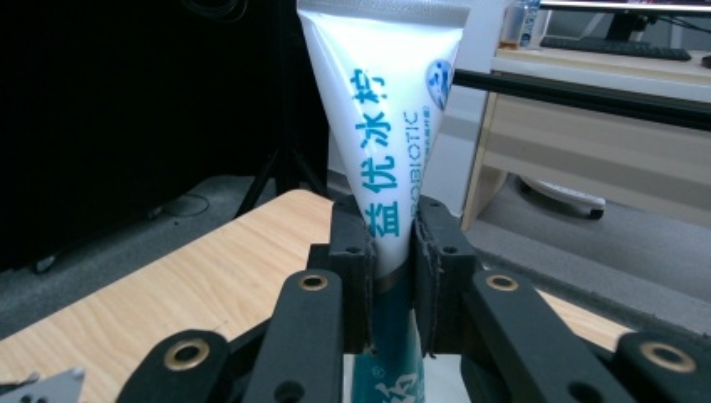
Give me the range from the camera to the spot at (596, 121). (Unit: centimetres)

113.3

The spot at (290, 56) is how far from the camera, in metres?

1.302

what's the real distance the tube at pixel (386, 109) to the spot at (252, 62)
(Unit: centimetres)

156.7

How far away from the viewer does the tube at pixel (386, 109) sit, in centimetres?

8.6

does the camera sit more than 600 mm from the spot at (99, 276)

Yes

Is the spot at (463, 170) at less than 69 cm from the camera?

No

